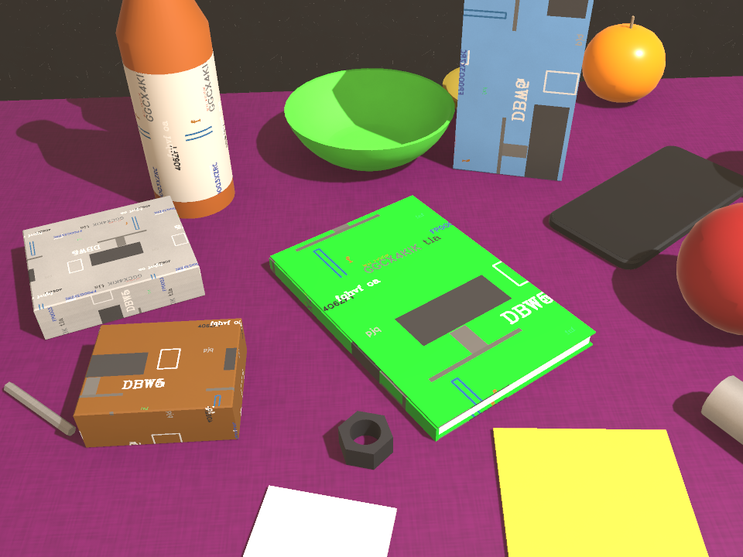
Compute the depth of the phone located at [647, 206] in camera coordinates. 21.8 inches
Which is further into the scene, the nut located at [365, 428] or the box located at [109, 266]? the box
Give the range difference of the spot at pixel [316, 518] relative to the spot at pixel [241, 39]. -19.1 inches
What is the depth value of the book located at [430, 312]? 18.4 inches
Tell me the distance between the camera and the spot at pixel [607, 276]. 20.0 inches
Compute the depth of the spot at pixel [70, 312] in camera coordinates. 18.3 inches
